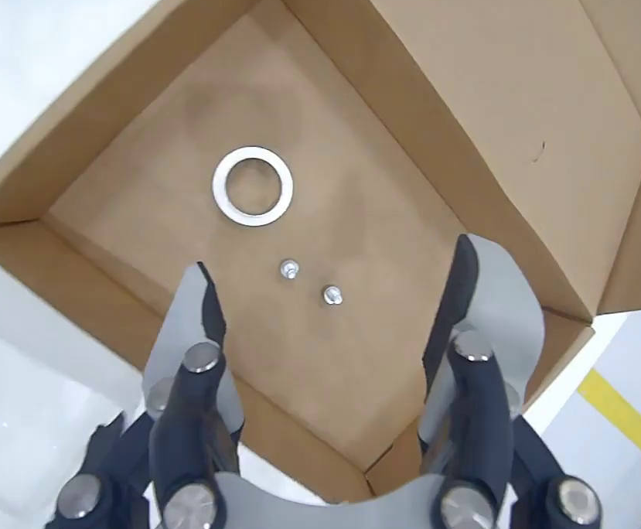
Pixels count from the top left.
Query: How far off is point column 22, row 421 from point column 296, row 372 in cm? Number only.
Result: 18.6
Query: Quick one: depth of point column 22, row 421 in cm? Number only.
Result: 26.1
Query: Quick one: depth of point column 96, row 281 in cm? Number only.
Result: 22.8
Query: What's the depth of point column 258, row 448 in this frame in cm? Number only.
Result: 23.5
